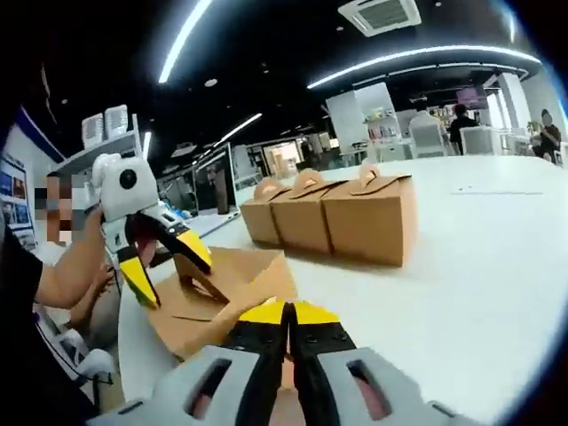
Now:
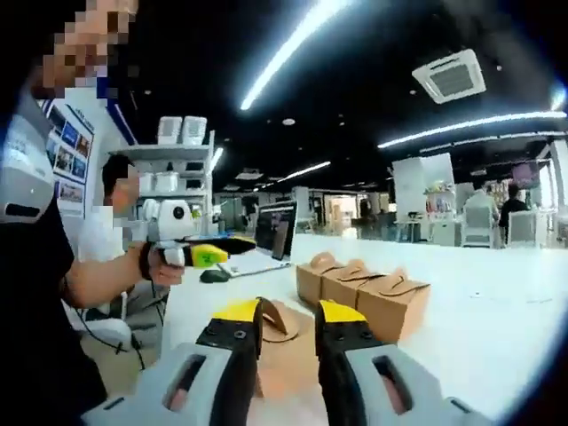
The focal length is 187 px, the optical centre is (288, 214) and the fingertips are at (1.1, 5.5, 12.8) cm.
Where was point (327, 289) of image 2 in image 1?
[282, 217]
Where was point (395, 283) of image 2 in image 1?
[367, 181]
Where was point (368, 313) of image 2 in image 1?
[346, 227]
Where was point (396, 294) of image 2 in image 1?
[374, 190]
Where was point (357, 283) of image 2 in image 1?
[316, 195]
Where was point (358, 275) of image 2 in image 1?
[315, 187]
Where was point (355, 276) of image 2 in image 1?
[310, 189]
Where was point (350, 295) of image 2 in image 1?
[312, 210]
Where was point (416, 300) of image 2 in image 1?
[406, 190]
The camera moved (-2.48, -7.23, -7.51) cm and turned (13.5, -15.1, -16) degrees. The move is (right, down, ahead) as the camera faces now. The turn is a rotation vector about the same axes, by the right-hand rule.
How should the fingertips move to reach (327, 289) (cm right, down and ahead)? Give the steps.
In image 1: (282, 217)
Lens distortion: too large to triangulate
Depth by eye ≈ 34.3 cm
Right of the camera ≈ 7.8 cm
Down from the camera ≈ 14.9 cm
From the fingertips = (right, down, depth) − fingertips = (7.8, 14.9, 34.3) − (1.1, 5.5, 12.8) = (6.7, 9.4, 21.5) cm
Would closing now pinch that exact spot? no
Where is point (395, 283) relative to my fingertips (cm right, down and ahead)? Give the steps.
In image 1: (367, 181)
Lens distortion: too large to triangulate
Depth by eye ≈ 25.4 cm
Right of the camera ≈ 17.4 cm
Down from the camera ≈ 11.3 cm
From the fingertips = (right, down, depth) − fingertips = (17.4, 11.3, 25.4) − (1.1, 5.5, 12.8) = (16.3, 5.8, 12.6) cm
Would closing now pinch that exact spot? no
